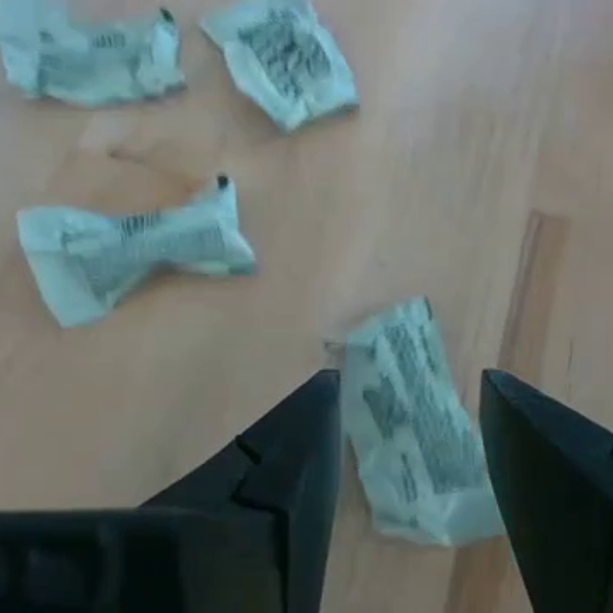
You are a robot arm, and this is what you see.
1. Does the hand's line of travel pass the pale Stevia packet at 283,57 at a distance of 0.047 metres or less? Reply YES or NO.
NO
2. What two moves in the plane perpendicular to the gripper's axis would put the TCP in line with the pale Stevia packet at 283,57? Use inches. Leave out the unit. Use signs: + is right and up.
(-1.4, 2.6)
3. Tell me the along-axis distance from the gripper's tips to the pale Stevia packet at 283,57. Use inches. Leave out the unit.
3.2
